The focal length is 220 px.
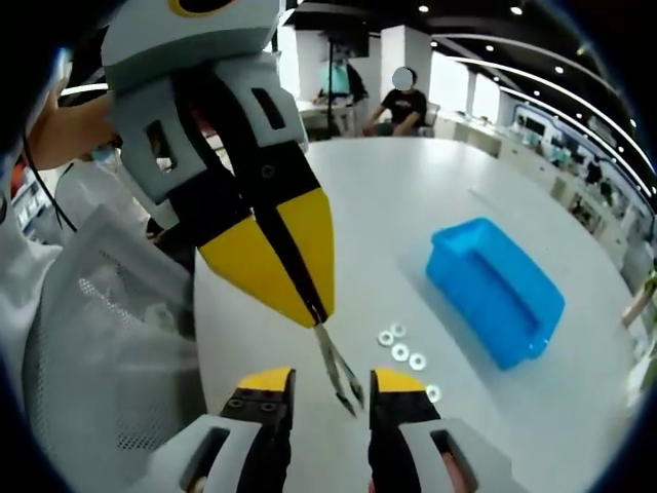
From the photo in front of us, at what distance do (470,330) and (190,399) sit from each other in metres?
0.293

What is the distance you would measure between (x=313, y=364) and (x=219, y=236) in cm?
15.2

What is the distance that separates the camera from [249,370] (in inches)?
6.64

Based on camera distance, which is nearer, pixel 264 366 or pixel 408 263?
pixel 264 366

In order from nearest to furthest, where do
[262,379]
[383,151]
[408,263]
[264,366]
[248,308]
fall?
[262,379], [264,366], [248,308], [408,263], [383,151]

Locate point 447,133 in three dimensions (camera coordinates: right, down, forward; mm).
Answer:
(1477, -1657, 2116)

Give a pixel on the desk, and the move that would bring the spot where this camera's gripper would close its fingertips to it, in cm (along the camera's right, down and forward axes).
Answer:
(390, 205), offset (9.8, -15.9, 22.8)

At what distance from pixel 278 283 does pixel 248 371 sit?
14.7 centimetres

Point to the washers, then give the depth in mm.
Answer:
(402, 352), 180 mm

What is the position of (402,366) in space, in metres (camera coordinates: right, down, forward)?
(0.064, 0.092, 0.171)

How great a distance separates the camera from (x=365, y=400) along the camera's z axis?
15.1 centimetres

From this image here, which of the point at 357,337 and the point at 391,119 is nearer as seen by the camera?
the point at 357,337

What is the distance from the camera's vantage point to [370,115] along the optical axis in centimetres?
185.4

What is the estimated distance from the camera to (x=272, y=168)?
7.1 centimetres

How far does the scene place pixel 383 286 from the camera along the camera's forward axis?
0.235 metres

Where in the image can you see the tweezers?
(339, 373)

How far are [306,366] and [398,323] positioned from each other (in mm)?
98

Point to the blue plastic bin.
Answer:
(498,289)

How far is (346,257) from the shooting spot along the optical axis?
0.267m

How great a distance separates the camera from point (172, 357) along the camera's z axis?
0.170 meters

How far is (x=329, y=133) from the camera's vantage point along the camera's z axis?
1.698 m
